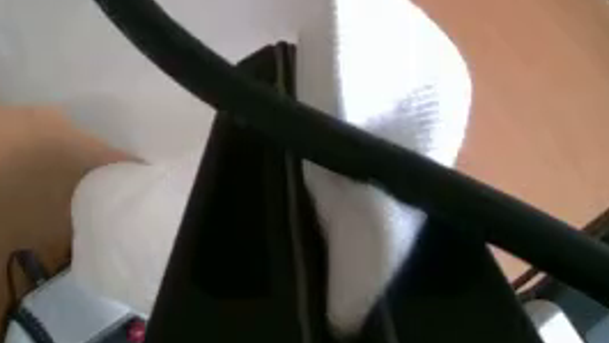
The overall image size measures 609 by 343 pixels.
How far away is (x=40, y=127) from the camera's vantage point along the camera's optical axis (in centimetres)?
120.4

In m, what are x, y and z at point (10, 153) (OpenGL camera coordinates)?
(-0.478, 0.030, -1.191)

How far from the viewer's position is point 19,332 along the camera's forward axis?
3.124 feet

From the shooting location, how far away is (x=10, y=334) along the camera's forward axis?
0.95m

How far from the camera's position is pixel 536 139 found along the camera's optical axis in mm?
1514

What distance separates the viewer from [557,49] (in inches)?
61.02

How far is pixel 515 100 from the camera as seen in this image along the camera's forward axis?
4.950 ft

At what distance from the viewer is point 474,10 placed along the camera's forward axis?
149.9 centimetres

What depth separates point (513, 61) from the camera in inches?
59.71

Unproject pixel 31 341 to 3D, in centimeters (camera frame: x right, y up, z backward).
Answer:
(-34.8, -21.5, -95.5)

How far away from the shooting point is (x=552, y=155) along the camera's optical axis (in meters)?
1.52
